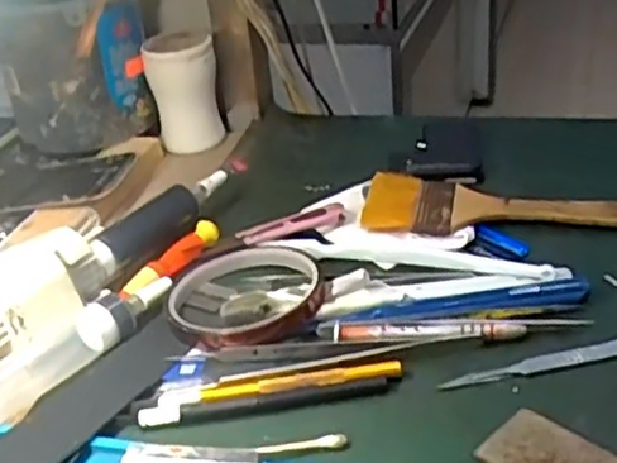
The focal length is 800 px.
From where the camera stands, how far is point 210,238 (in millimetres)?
491

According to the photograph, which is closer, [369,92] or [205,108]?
[205,108]

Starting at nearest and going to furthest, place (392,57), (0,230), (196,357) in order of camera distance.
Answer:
(196,357) → (0,230) → (392,57)

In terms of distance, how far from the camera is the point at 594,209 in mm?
469

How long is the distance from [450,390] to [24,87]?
1.249ft

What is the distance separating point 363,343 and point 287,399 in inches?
1.89

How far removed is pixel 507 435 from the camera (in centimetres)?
34.1

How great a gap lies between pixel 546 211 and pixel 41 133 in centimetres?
36.6

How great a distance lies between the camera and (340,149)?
58.7 cm

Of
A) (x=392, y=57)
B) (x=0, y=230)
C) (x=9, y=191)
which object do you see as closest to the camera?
(x=0, y=230)

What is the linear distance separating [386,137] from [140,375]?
0.279 meters

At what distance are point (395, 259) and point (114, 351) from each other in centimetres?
16.3

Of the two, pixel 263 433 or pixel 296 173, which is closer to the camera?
pixel 263 433

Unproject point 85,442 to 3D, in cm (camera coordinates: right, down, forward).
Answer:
(-10.0, 9.5, 36.0)

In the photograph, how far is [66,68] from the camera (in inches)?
22.47

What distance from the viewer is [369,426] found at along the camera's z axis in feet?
1.164

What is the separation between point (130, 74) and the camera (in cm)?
59.6

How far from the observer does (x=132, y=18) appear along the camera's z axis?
587mm

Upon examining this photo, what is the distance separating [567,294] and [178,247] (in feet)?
0.725

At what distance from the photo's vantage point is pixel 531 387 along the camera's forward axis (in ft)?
1.207

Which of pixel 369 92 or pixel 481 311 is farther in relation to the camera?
pixel 369 92

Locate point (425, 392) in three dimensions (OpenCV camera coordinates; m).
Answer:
(0.054, 0.074, 0.373)

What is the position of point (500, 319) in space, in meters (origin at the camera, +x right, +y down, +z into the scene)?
(0.095, 0.044, 0.402)
